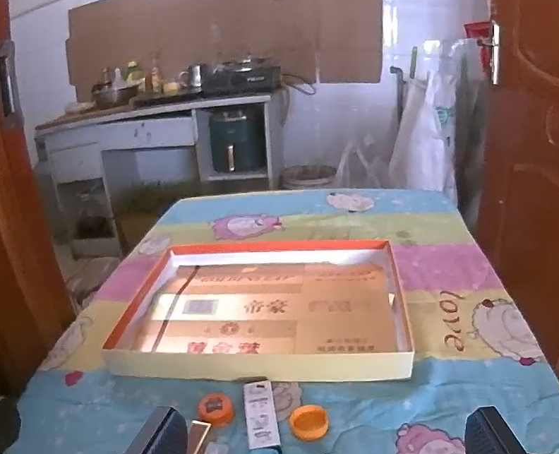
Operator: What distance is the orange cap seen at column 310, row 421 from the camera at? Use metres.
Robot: 0.32 m.
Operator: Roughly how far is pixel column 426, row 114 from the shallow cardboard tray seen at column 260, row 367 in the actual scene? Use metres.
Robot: 1.38 m.
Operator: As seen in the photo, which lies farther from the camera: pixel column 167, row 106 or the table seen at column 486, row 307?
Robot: Pixel column 167, row 106.
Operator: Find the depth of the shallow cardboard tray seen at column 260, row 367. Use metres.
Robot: 0.37 m.
